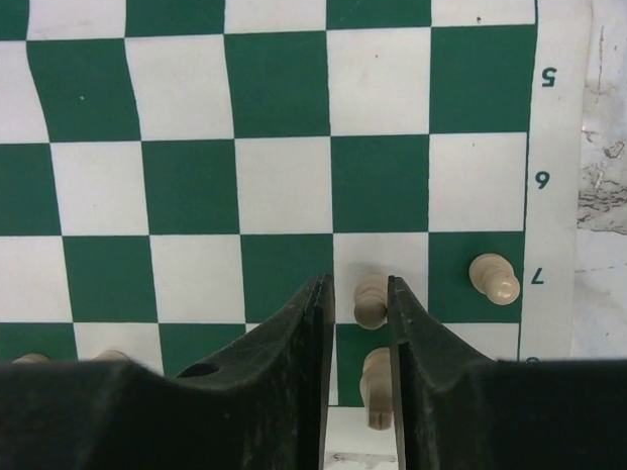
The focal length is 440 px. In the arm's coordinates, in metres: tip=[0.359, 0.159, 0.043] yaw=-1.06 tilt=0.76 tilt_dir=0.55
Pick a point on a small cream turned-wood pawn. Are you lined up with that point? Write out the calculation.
Small cream turned-wood pawn: pixel (496, 283)
Where the gripper would land if it went straight down: (364, 271)
Error right in the image ≈ 0.047 m
Error up in the image ≈ -0.001 m
Image right, in the arm's axes = (cos(yaw), sin(yaw)) = (cos(-1.06), sin(-1.06)) = (0.489, -0.872)
Image up, in the arm's axes = (-sin(yaw), cos(yaw)) = (0.872, 0.489)
Move = error right · image right + error up · image up = 0.047 · (0.489, -0.872) + (-0.001) · (0.872, 0.489) = (0.022, -0.041) m
Target = tip + move = (0.359, 0.159) + (0.022, -0.041) = (0.381, 0.118) m
Distance to move = √(0.022² + (-0.041)²) = 0.047 m
Lined up (within 0.02 m)? 0.047 ≥ 0.02, so no
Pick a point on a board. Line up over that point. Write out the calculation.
Board: pixel (219, 141)
Where the gripper would land if it went straight down: (364, 271)
Error right in the image ≈ -0.054 m
Error up in the image ≈ 0.051 m
Image right, in the arm's axes = (cos(yaw), sin(yaw)) = (cos(-1.06), sin(-1.06)) = (0.489, -0.872)
Image up, in the arm's axes = (-sin(yaw), cos(yaw)) = (0.872, 0.489)
Move = error right · image right + error up · image up = -0.054 · (0.489, -0.872) + 0.051 · (0.872, 0.489) = (0.018, 0.072) m
Target = tip + move = (0.359, 0.159) + (0.018, 0.072) = (0.377, 0.231) m
Distance to move = √(0.018² + 0.072²) = 0.074 m
Lined up already (within 0.02 m)? 0.074 ≥ 0.02, so no
